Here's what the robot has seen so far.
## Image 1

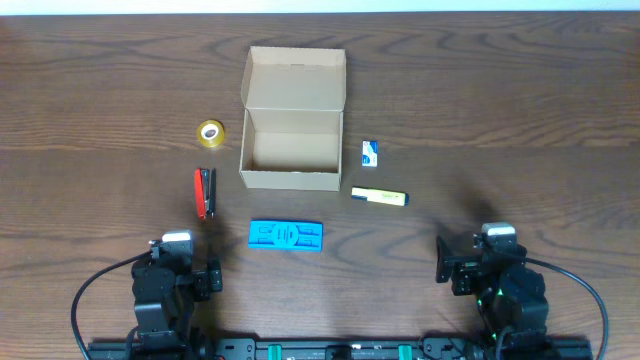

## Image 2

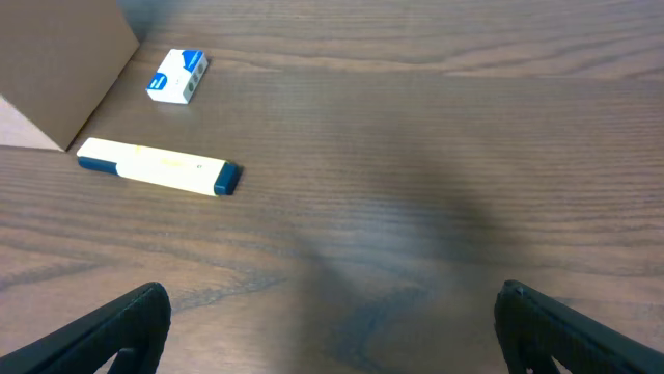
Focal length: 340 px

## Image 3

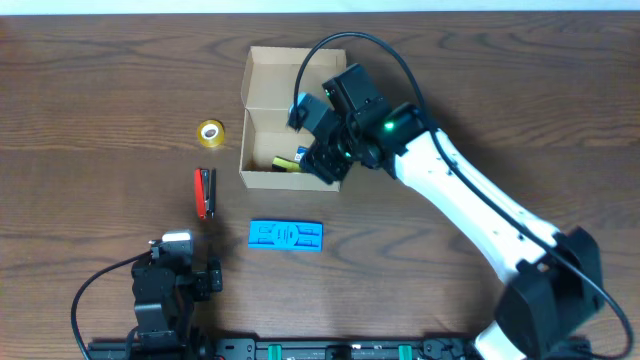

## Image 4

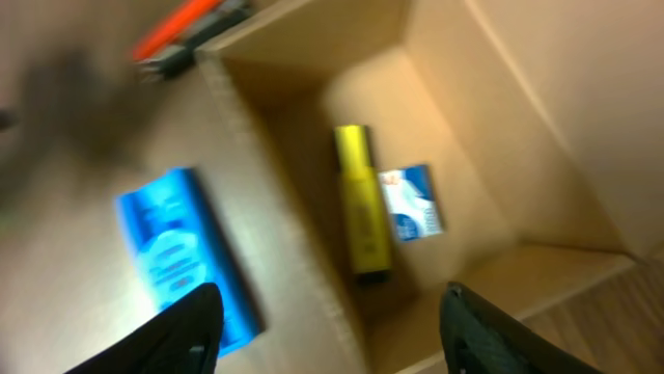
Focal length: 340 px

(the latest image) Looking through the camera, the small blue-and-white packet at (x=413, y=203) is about 23.8 centimetres away.
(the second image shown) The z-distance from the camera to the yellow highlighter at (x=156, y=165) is 22.8 centimetres.
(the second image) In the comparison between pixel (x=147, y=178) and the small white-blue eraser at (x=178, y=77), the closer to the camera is pixel (x=147, y=178).
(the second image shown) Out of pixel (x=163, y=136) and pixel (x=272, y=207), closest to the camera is pixel (x=272, y=207).
